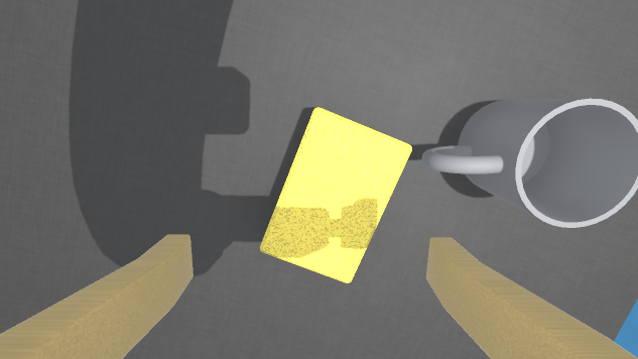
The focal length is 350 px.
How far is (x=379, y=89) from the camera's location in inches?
9.51

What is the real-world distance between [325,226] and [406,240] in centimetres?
7.5

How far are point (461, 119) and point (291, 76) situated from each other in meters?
0.123

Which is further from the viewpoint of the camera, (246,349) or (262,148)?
(246,349)

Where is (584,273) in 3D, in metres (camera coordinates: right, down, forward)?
(0.207, 0.074, 0.272)

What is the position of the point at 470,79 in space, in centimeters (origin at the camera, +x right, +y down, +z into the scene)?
(10.4, -6.9, 24.0)

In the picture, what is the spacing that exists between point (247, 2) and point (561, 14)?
0.209m

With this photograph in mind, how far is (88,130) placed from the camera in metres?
0.247

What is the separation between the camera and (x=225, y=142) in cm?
24.9

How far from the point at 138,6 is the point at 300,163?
0.150m

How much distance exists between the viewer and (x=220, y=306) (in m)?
0.278

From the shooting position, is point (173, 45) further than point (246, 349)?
No

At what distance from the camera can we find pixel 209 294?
27.5cm

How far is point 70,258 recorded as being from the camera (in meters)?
0.268

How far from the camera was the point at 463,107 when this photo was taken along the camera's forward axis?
0.244 meters

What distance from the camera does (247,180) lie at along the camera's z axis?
255 millimetres

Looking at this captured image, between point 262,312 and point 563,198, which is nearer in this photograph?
point 563,198
